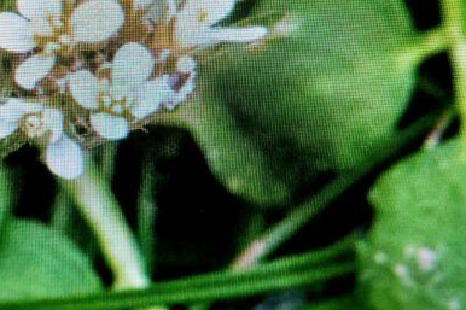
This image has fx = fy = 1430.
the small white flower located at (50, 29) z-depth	55 millimeters
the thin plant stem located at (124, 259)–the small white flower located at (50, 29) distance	14 millimeters
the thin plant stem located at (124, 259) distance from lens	64 millimeters
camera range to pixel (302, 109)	60 millimeters
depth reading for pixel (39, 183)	62 millimeters
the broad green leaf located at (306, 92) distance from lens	60 millimeters
